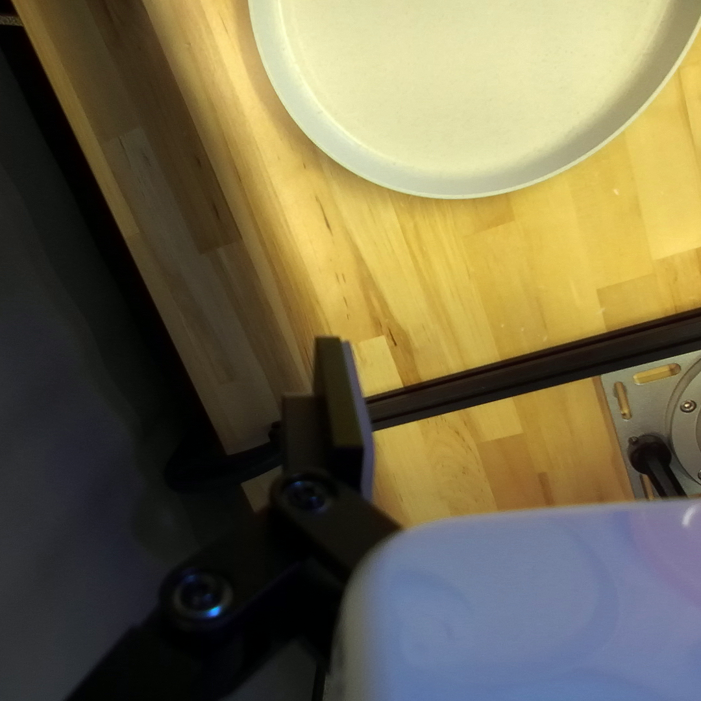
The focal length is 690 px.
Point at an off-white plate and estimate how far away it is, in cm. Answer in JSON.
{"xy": [457, 96], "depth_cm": 41.7}
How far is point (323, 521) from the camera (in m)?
0.097
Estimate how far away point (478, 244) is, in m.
0.452
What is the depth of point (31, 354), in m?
0.539
